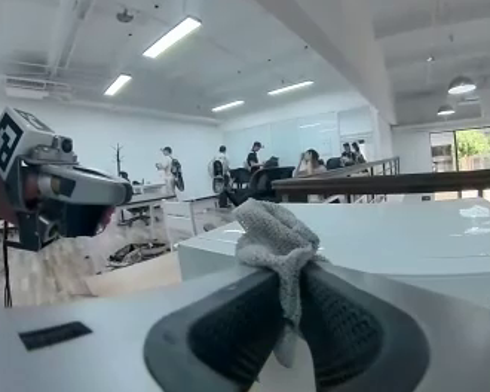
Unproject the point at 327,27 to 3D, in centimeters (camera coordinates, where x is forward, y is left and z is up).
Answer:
(149.8, -65.6, 144.3)

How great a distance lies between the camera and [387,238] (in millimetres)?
230

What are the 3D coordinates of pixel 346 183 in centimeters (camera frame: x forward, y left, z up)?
(96.2, -46.2, 4.8)

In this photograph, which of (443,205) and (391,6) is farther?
(391,6)

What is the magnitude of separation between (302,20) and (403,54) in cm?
431.3

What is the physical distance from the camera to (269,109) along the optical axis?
579.1 centimetres

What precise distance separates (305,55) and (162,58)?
3352mm

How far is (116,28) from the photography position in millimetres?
3263

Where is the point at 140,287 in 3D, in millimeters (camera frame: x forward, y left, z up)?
(731, 346, -301)

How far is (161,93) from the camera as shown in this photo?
19.354 ft

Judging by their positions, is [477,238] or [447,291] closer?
[447,291]

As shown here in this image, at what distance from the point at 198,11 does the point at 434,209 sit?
4190 millimetres

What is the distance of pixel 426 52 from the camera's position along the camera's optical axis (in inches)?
131.34

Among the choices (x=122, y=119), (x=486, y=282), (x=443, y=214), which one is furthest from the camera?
(x=122, y=119)

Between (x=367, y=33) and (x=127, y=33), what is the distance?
443.0 cm

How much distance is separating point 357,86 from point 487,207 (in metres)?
3.20

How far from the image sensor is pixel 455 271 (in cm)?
13.1

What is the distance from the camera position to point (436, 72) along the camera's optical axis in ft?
12.81

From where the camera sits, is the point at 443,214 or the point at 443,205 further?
the point at 443,205

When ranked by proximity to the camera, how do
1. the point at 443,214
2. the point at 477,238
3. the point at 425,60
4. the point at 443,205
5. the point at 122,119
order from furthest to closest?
the point at 122,119 > the point at 425,60 > the point at 443,205 > the point at 443,214 > the point at 477,238

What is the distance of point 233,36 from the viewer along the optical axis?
3795mm

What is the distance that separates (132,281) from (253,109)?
5.89 metres

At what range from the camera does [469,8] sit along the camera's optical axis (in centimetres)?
175.1
